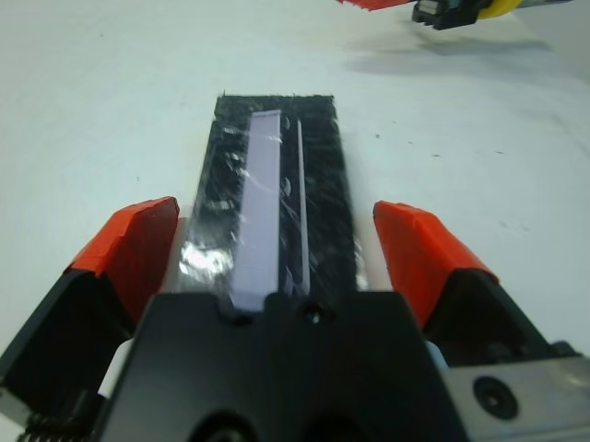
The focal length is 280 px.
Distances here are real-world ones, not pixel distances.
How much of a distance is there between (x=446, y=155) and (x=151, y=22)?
249mm

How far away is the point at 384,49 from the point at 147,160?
0.193 metres

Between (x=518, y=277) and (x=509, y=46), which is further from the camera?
(x=509, y=46)

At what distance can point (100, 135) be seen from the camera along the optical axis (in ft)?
0.495

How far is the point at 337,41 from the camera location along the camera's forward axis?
0.215 metres

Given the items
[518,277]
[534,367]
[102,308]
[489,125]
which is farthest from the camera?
[489,125]

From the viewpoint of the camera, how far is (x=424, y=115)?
0.544ft

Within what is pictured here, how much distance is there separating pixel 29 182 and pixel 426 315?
0.178m

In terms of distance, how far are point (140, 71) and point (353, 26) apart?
6.88 inches

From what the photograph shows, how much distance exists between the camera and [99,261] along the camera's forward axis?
7.3 centimetres

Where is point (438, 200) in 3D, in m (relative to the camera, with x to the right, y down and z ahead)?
(0.075, -0.015, 0.130)

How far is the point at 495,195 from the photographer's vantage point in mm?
133

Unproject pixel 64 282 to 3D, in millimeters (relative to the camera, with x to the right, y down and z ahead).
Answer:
(-52, 12, 67)

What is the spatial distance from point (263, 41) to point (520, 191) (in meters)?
0.197

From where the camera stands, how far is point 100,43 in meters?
0.206

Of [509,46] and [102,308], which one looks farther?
[509,46]

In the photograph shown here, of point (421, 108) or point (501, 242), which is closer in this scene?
point (501, 242)

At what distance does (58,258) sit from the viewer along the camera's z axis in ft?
0.363

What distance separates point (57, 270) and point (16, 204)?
0.151ft

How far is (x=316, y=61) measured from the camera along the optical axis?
0.650 ft

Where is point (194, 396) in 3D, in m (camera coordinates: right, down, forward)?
(-0.013, 0.026, 0.044)

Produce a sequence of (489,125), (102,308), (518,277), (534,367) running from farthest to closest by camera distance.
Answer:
(489,125)
(518,277)
(102,308)
(534,367)

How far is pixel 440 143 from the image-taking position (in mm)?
153
